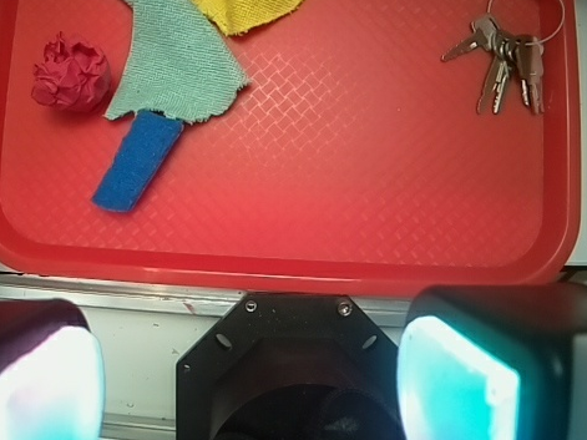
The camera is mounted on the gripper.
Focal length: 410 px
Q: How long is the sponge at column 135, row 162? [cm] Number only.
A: 7.0
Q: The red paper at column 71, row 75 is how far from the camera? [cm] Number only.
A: 25.3
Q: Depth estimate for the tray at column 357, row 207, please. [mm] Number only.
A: 277
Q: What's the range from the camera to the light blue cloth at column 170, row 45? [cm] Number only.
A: 28.1
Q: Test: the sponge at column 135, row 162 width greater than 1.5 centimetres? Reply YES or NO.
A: YES.
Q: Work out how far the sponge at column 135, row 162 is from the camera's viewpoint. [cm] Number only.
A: 26.3
